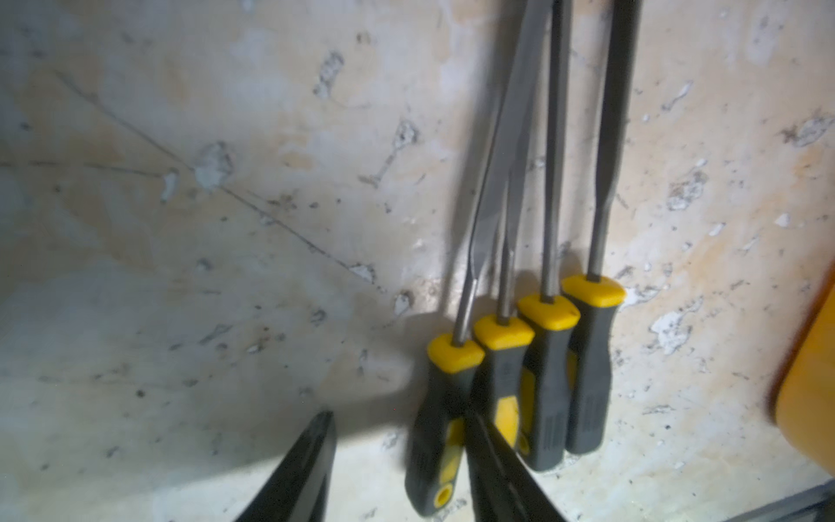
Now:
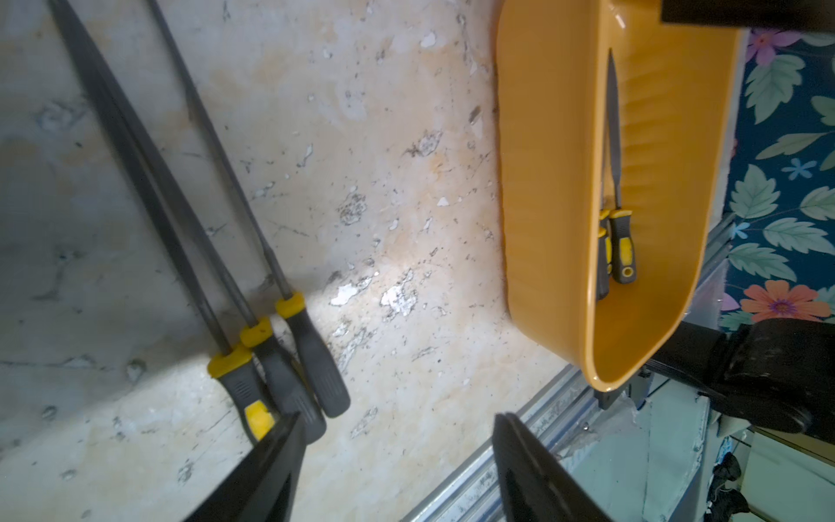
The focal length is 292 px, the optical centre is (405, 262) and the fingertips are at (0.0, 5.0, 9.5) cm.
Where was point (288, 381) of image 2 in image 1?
[559, 388]
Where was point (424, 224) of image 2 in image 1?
[746, 243]
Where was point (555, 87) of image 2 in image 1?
out of view
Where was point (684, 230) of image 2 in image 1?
out of view
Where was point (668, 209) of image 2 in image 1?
out of view
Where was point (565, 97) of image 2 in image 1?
out of view
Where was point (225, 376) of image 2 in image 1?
[495, 351]
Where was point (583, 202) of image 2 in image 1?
out of view
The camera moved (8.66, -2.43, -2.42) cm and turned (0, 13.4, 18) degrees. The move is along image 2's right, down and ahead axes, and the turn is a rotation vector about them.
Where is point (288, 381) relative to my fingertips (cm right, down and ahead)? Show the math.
In image 1: (559, 388)
Lens distortion: small
Corrected for the turn = (559, 388) rotated by (0, -13.4, -18) degrees = (508, 337)
Shift in x = 508 - 288 = 220 px
Pixels from centre = 508 - 405 = 103 px
Depth = (focal length * move right - pixels from centre * move ahead) / shift = (292 * 8.66 - 103 * (-2.42)) / 220 = (2528.72 - (-249.26)) / 220 = 2777.98 / 220 = 12.6 cm
Right of the camera: about -5.0 cm
Down from the camera: about 4.8 cm
From the fingertips = (right, down, depth) - fingertips = (-5.0, 4.8, 12.6) - (0.0, 5.0, 9.5) = (-5.0, -0.2, 3.1) cm
Would the fingertips close on that exact spot? no
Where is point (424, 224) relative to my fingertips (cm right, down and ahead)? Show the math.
In image 1: (746, 243)
Lens distortion: small
Corrected for the turn = (746, 243) rotated by (0, -13.4, -18) degrees = (601, 172)
Shift in x = 601 - 424 = 177 px
Pixels from centre = 601 - 405 = 196 px
Depth = (focal length * move right - pixels from centre * move ahead) / shift = (292 * 8.66 - 196 * (-2.42)) / 177 = (2528.72 - (-474.32)) / 177 = 3003.04 / 177 = 17.0 cm
Right of the camera: about 1.1 cm
Down from the camera: about -2.0 cm
From the fingertips = (right, down, depth) - fingertips = (1.1, -2.0, 17.0) - (0.0, 5.0, 9.5) = (1.1, -7.0, 7.5) cm
Would the fingertips close on that exact spot? no
